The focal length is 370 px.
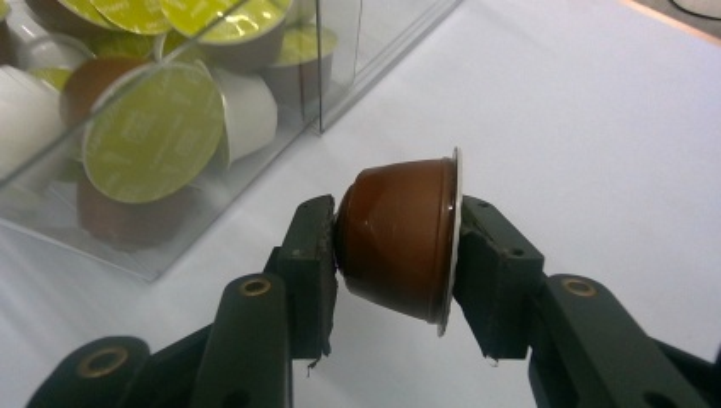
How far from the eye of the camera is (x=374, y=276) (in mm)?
84

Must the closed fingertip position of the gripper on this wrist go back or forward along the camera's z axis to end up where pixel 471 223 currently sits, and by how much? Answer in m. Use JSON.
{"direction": "back", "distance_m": 0.026}

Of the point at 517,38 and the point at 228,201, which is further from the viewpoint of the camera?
the point at 517,38

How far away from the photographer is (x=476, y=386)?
16.8 cm

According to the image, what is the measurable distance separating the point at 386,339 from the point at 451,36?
21.6 cm

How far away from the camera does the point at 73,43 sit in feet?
0.605

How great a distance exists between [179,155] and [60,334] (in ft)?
0.342

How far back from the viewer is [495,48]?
0.877 ft

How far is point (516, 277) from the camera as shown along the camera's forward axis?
70 mm

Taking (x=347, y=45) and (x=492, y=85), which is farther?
(x=492, y=85)

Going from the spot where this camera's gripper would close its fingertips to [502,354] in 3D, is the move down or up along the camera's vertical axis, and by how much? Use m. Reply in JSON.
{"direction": "down", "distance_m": 0.024}

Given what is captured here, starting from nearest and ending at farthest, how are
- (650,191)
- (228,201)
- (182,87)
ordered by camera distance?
(182,87) < (228,201) < (650,191)

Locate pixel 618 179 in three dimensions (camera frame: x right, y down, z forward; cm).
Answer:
(15.8, -1.5, 22.4)

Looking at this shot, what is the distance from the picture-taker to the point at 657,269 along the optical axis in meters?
0.200

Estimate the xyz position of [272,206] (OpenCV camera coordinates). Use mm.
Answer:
(-47, 2, 200)

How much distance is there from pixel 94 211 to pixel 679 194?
0.985 feet

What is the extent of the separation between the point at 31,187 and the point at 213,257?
9.2cm

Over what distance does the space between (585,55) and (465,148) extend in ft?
0.446

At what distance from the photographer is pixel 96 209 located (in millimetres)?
123

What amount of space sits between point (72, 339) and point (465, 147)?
224 mm

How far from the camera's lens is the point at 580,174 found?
0.224m

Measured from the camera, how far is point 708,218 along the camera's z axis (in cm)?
21.7

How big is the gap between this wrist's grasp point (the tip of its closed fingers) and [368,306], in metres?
0.081

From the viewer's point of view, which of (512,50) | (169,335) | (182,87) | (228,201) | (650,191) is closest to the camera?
(182,87)

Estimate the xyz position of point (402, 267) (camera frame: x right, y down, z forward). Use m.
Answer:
(0.009, 0.014, 0.080)

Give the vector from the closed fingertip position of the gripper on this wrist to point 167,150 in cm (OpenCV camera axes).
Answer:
(-7.8, -2.6, 2.1)

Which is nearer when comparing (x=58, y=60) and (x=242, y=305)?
(x=242, y=305)
